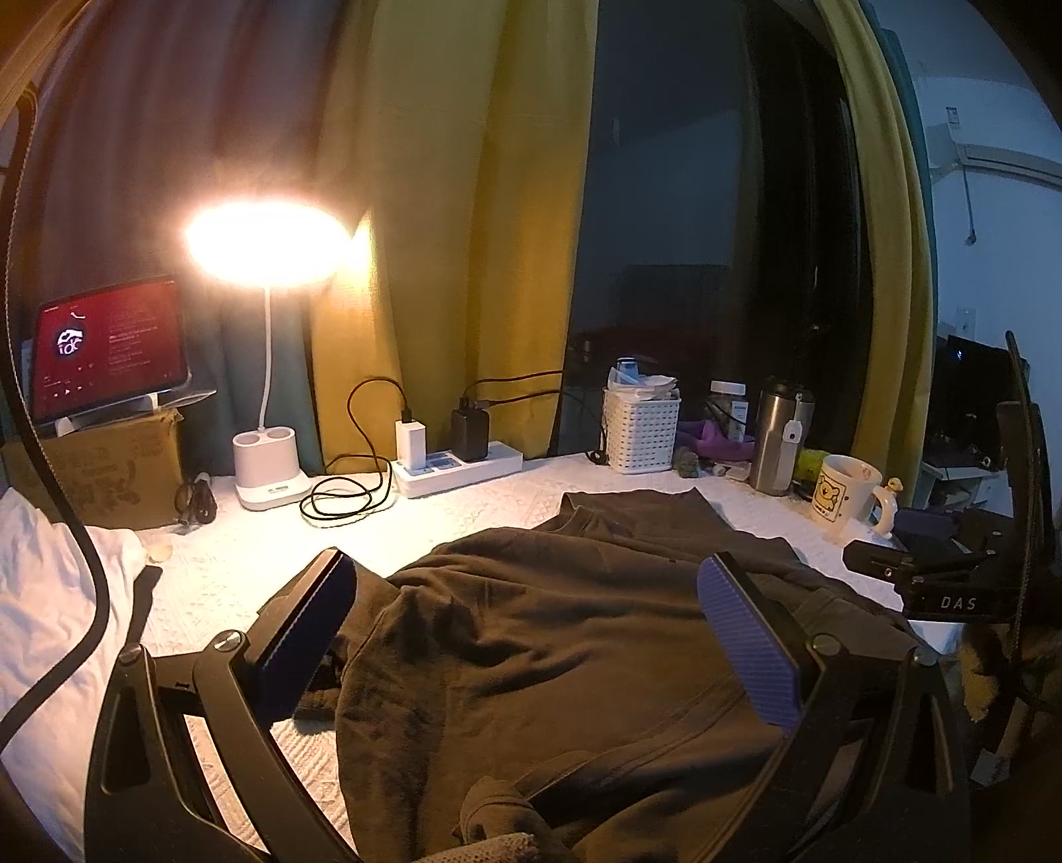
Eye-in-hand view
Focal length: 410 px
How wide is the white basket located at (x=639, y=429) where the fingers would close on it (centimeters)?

11.0

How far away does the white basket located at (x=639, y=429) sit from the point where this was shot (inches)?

23.2

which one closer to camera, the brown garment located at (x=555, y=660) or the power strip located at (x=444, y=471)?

brown garment

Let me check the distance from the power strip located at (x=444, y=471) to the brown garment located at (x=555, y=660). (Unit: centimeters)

31.8

